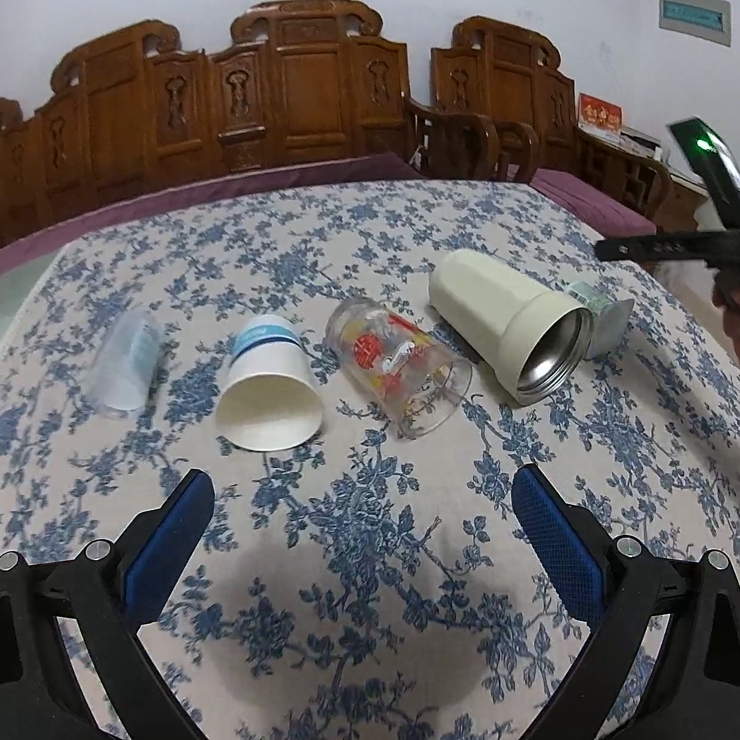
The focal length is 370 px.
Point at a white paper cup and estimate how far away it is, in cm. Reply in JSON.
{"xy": [268, 406], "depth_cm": 23.0}
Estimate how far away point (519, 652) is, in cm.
15.3
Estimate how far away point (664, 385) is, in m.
0.299
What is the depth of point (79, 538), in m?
0.185
